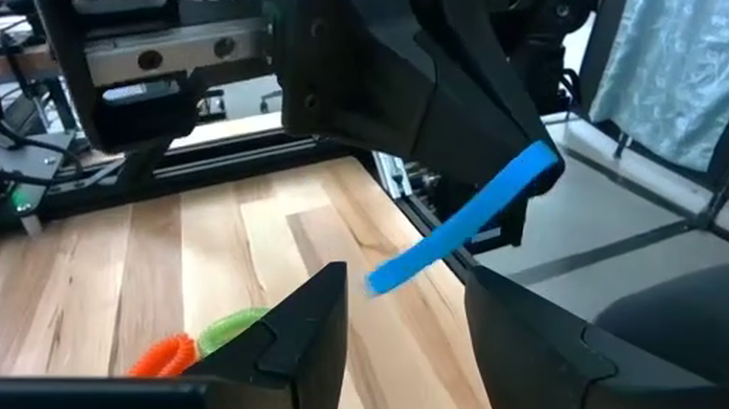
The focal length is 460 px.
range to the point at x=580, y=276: 1532 mm.
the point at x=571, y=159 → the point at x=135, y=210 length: 2223 mm.
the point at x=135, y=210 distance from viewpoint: 432 mm.
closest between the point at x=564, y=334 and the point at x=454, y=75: The point at x=564, y=334.
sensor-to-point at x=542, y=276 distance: 1545 mm.
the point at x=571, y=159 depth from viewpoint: 2262 mm.
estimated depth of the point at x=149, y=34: 121 mm.
